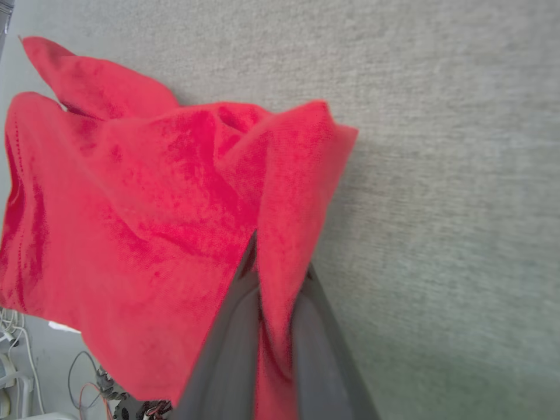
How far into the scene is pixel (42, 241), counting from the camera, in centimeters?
Looks like 17.0 centimeters.

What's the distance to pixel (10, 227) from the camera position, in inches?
Looks like 6.8 inches.

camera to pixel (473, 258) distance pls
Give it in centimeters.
8.2 centimeters.

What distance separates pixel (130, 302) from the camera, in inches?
Roughly 5.2 inches from the viewpoint.

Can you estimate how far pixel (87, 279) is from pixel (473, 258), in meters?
About 0.174 meters apart.

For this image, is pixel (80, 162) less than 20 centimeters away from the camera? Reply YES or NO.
YES

